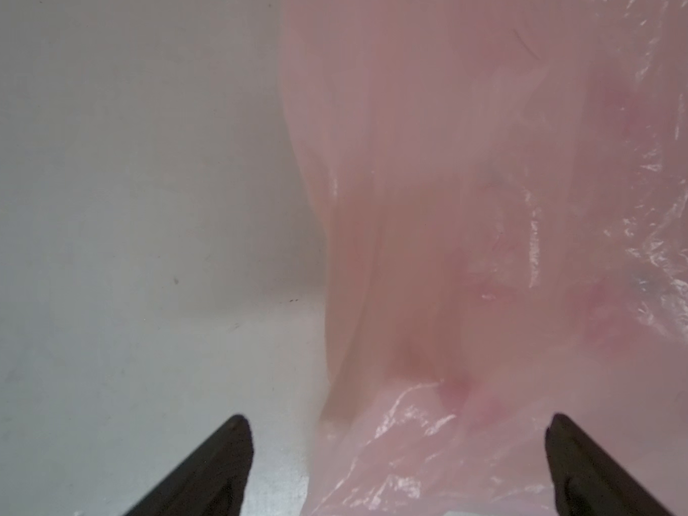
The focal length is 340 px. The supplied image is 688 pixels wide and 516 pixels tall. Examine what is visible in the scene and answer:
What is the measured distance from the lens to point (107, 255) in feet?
0.557

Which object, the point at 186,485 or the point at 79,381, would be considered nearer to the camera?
the point at 186,485

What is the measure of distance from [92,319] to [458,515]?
194mm

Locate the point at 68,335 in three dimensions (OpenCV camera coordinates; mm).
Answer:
(-116, 30, 168)

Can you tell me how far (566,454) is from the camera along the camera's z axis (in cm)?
7.7

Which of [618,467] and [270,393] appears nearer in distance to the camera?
[618,467]

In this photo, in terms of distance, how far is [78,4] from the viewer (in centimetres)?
17.4

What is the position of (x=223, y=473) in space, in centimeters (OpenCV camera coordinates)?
(-2.8, 4.8, 8.8)

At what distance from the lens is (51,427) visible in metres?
0.166

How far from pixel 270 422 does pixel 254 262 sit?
71mm

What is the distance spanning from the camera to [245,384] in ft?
0.557

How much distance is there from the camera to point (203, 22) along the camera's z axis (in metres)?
0.176

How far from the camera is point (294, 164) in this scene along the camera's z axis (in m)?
0.175

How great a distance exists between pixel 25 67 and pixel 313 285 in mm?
156

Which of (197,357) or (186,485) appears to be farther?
(197,357)

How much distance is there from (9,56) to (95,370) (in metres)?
0.135

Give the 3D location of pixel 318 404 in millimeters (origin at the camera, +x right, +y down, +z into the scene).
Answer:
(-11, 66, 171)

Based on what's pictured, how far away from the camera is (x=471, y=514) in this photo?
171 mm

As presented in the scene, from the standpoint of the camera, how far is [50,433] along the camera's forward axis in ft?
0.545

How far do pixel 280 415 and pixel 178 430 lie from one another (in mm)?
44

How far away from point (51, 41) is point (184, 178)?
8.0 centimetres
